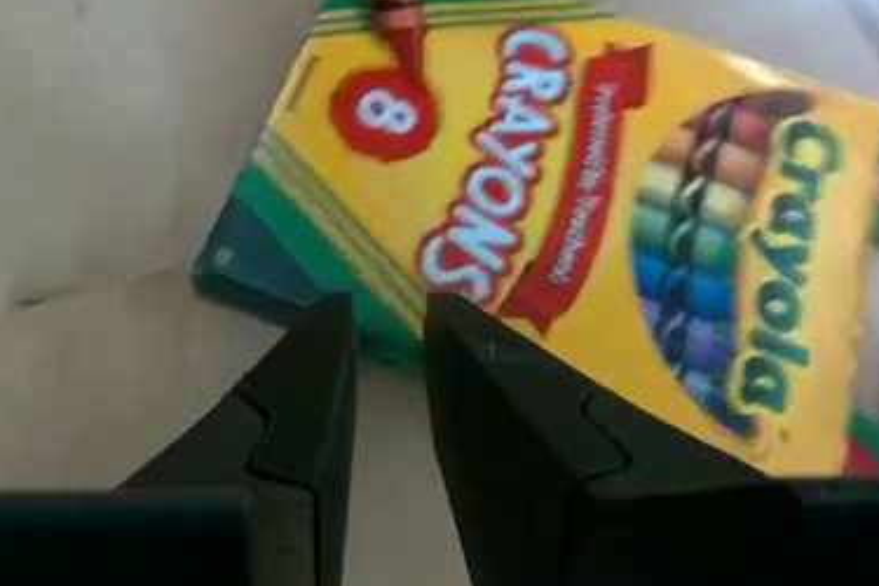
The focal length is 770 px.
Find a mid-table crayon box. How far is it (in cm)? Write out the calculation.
Position in the image: (523, 153)
Edges: (271, 116), (864, 292)
Span in the image = √((864 - 271)² + (292 - 116)²) = 619 px
Physical span ≈ 9.7 cm
Depth = focal length · physical span / span in the image = 770 · 9.7 / 619 = 12.1 cm
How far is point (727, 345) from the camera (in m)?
0.11
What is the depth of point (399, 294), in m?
0.12
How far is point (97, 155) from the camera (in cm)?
13.4
